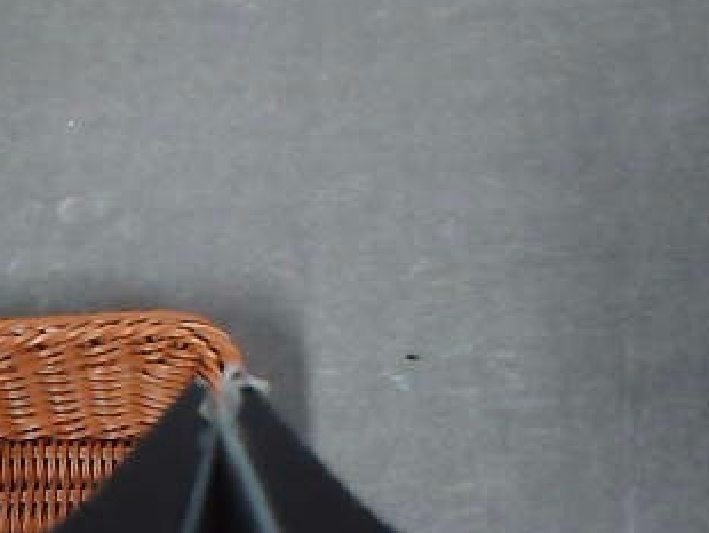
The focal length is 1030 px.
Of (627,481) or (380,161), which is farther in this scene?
(380,161)

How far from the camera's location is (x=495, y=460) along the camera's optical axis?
0.449 meters

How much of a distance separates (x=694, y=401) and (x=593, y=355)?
43mm

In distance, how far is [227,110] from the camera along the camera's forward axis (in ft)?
1.788

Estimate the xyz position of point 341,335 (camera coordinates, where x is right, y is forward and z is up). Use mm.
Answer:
(-6, 478, -31)

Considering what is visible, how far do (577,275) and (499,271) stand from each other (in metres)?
0.035

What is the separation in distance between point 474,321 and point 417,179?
0.082 metres

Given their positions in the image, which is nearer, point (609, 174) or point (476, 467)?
point (476, 467)

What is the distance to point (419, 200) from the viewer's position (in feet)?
1.688

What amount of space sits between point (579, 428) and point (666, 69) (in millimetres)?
208

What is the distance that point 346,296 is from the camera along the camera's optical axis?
1.600ft

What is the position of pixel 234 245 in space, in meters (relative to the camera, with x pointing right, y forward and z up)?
(-0.059, 0.502, 0.010)

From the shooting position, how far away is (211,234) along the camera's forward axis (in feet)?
1.656

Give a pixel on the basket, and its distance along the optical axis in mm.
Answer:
(10, 378), 423 mm

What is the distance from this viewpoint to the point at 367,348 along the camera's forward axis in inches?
18.66

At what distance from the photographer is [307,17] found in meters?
0.578

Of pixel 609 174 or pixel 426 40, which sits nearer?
pixel 609 174

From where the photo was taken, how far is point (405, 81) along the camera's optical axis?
1.816 feet
